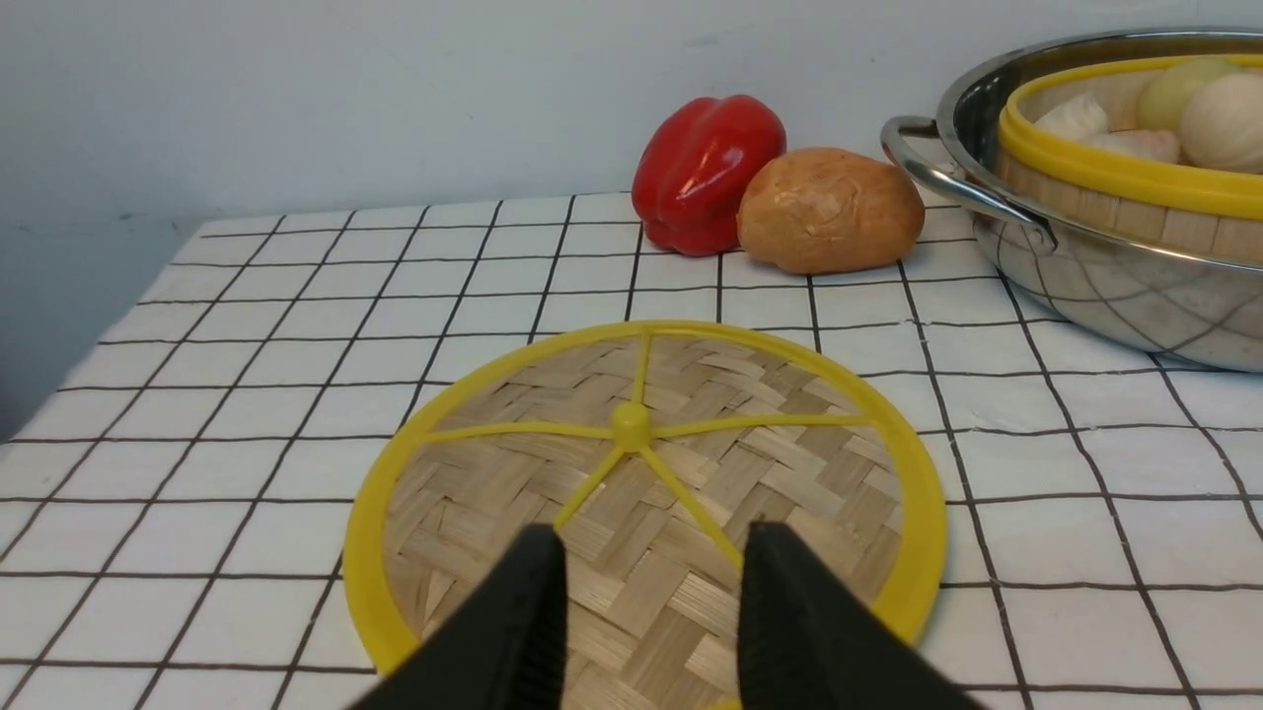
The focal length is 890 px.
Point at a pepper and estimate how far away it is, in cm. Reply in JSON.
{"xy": [716, 139], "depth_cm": 45.5}
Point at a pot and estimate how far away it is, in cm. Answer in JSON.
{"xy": [1168, 299], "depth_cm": 35.4}
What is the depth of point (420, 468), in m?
0.342
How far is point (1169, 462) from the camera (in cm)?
33.8
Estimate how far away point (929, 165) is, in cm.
39.6
